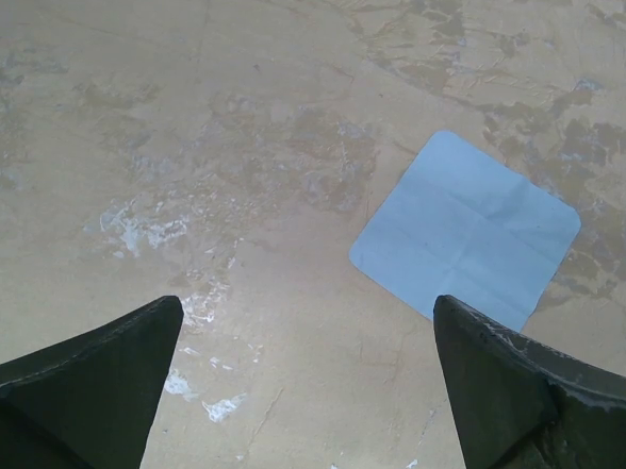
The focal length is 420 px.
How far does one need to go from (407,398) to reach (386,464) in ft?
0.150

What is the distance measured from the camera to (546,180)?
0.321 meters

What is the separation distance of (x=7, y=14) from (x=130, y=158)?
0.180 meters

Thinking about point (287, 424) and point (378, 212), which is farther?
point (378, 212)

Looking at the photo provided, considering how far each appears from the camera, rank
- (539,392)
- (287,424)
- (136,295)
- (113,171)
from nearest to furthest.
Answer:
1. (539,392)
2. (287,424)
3. (136,295)
4. (113,171)

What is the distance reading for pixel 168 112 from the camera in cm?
34.2

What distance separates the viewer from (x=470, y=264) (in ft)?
1.008

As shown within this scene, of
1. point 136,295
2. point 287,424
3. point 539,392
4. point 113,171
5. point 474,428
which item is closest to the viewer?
point 539,392

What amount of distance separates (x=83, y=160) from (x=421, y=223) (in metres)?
0.271

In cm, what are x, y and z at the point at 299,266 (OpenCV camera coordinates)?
(-1.0, 2.4, 31.1)

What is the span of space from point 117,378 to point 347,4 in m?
0.359

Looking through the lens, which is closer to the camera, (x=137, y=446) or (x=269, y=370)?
(x=137, y=446)

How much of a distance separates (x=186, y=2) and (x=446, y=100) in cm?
24.2

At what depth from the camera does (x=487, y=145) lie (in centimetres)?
32.8

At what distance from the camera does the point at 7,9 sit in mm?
368

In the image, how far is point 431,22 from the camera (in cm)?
35.5

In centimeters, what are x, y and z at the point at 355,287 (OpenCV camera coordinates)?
(3.1, 3.9, 30.6)

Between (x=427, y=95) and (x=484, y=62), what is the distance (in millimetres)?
60

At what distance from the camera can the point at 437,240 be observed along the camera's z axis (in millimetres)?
312

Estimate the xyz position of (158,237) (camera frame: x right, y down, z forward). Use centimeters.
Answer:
(-11.8, 0.2, 31.9)

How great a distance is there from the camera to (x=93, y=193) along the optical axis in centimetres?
32.9

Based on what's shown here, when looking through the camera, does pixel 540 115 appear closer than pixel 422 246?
No

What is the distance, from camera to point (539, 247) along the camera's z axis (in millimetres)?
309
